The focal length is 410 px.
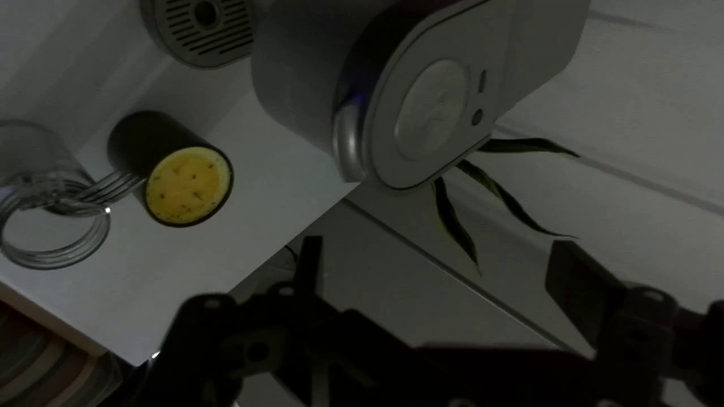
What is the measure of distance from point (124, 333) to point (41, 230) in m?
0.308

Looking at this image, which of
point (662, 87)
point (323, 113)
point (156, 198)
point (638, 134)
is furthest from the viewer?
point (638, 134)

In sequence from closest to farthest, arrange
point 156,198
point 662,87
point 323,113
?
1. point 323,113
2. point 156,198
3. point 662,87

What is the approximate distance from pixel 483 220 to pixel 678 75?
1.841 ft

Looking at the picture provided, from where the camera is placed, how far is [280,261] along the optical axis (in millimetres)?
1146

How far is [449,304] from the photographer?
104.5 centimetres

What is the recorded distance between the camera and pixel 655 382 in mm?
76

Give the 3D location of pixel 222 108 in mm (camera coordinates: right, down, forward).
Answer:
(-168, -116, 497)

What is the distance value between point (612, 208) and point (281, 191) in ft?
2.233

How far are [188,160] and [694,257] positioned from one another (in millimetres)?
899

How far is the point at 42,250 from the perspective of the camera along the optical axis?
0.992ft

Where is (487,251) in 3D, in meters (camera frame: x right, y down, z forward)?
(0.324, 0.120, 1.070)

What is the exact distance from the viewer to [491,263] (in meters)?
1.051

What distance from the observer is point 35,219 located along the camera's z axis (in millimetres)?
294

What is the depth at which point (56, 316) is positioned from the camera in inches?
18.64

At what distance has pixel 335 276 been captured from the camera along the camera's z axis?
1.122 m

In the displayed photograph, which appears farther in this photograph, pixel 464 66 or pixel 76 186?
pixel 76 186

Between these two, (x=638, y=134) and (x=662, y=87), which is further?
(x=638, y=134)

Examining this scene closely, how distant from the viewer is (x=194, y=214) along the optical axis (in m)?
0.421

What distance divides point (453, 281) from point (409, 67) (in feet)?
2.981

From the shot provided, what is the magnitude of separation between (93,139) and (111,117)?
0.091 ft

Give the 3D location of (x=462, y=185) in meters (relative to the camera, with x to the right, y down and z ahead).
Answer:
(0.267, -0.052, 1.105)

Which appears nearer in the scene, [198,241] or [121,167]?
[121,167]
